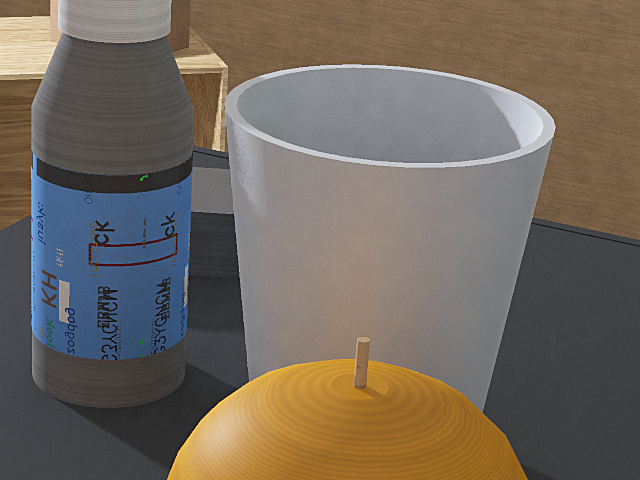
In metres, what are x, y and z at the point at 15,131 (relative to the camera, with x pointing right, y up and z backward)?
(-0.360, 0.128, -1.983)

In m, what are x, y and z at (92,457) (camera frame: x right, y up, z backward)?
(-0.060, -0.057, -0.443)

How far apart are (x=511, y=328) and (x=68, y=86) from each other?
0.566ft

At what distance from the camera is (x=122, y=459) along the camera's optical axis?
0.443m

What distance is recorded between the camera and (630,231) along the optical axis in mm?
4219

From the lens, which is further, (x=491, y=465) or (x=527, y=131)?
(x=527, y=131)

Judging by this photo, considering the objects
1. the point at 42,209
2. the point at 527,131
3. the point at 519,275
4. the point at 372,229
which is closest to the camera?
the point at 372,229

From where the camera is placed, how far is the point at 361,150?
456 millimetres

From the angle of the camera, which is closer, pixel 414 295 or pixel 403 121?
pixel 414 295

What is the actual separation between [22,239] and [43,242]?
0.123 m

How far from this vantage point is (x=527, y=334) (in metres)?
0.532

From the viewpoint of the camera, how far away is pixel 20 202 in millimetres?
2018

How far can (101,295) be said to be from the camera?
456mm

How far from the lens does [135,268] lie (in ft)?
1.493

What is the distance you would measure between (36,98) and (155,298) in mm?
63

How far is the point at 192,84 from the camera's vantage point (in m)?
1.926

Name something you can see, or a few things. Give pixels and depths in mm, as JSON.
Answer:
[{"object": "bottle", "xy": [111, 207], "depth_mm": 447}]

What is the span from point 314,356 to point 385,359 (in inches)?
0.69
